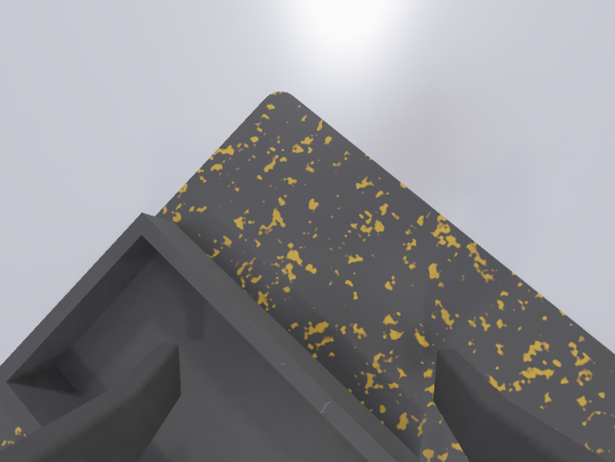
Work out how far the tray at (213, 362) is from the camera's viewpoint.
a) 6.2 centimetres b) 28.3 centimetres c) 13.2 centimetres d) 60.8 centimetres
c

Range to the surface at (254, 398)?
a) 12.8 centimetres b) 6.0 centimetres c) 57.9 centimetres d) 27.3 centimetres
a

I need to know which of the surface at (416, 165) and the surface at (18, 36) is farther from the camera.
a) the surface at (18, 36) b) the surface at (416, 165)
a

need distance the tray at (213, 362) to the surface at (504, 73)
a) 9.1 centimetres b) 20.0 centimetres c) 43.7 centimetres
b

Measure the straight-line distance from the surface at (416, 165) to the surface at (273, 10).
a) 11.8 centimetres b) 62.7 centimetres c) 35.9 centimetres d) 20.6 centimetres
a

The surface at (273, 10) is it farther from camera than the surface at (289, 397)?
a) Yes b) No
a

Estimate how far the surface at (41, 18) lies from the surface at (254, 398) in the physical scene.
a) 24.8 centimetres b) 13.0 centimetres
a

